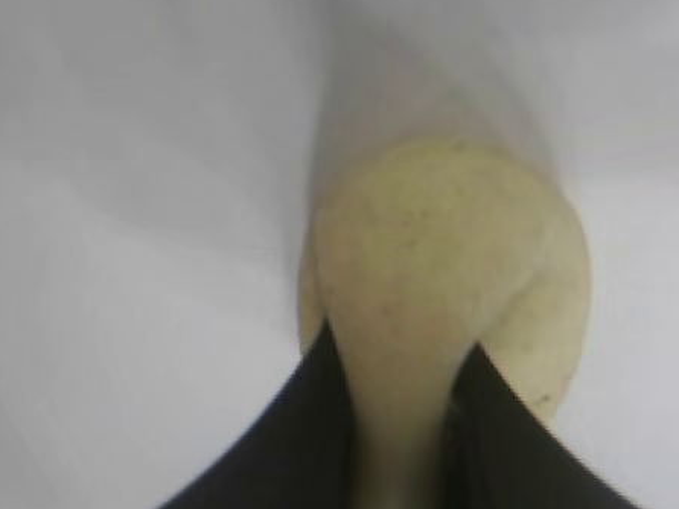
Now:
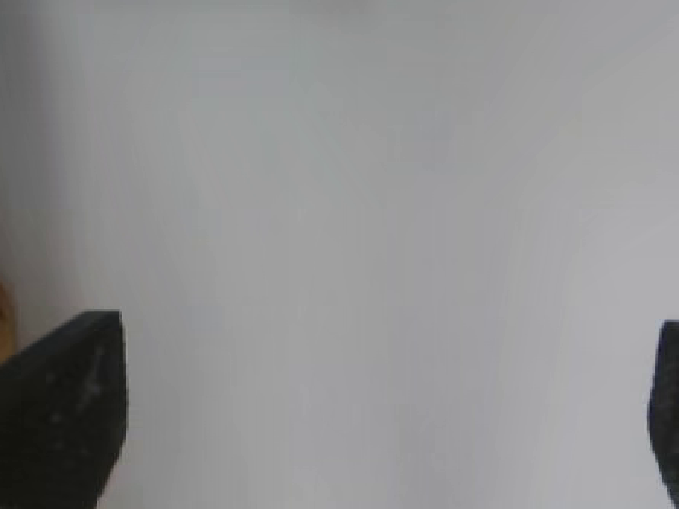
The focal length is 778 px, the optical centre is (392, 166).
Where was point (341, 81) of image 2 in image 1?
out of view
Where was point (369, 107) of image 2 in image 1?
out of view
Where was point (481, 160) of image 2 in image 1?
out of view
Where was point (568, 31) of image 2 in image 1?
out of view
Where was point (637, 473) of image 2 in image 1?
out of view
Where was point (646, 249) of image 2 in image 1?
out of view
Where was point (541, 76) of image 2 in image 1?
out of view
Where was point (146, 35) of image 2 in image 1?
out of view
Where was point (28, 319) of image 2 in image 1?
out of view
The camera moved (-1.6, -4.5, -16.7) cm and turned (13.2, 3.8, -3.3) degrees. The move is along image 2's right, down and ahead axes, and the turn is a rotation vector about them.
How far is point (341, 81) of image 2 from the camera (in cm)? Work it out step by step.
Match in image 1: out of view, so can't triangulate
Estimated depth ≈ 29.8 cm
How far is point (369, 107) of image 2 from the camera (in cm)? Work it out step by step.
Match in image 1: out of view, so can't triangulate
Estimated depth ≈ 29.9 cm
